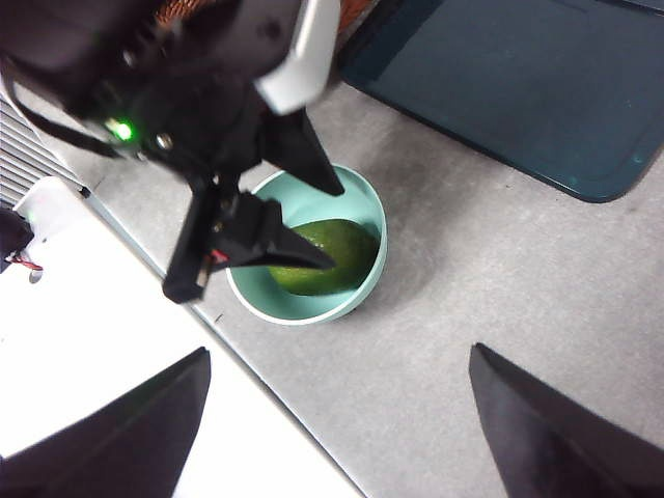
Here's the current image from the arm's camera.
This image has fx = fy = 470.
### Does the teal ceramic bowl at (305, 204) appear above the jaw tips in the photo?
Yes

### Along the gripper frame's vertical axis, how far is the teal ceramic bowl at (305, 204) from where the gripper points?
Down: 3.1 centimetres

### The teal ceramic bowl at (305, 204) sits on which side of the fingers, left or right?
Left

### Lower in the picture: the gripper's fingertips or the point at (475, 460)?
The point at (475, 460)

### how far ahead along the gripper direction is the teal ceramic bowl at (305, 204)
25.6 centimetres

